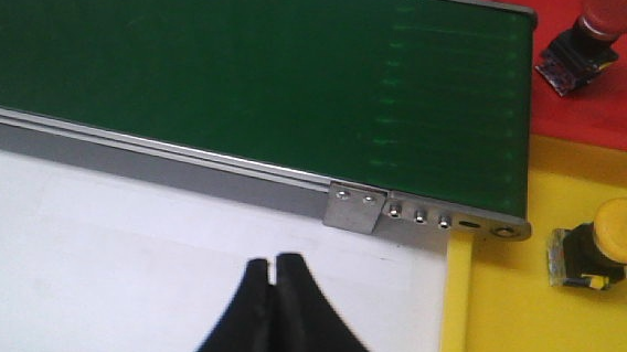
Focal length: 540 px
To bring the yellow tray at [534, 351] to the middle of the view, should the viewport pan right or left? right
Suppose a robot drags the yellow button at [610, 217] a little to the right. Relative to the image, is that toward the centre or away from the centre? away from the centre
